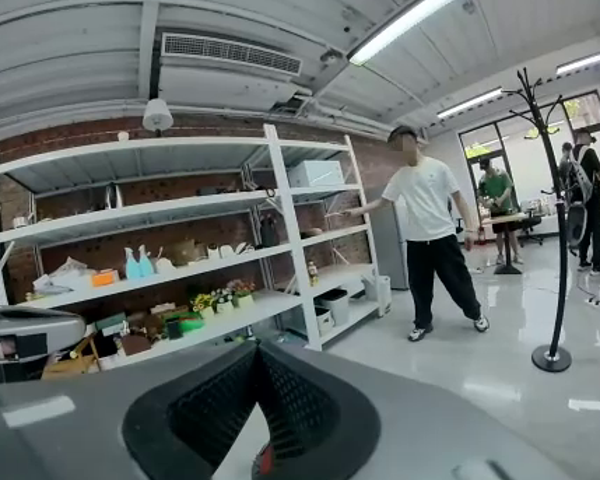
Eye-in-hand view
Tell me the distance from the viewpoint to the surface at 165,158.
128.7 cm
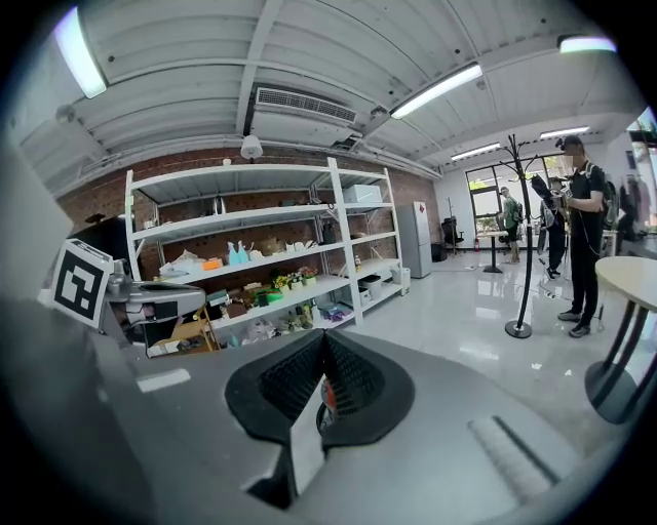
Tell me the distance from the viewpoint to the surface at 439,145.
251.0 cm
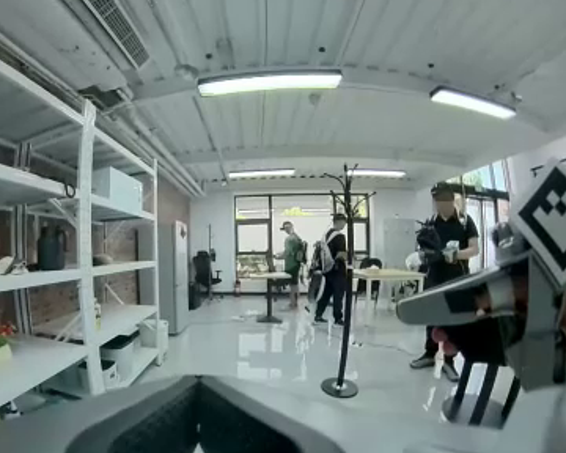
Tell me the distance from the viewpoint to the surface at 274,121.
331.1 cm
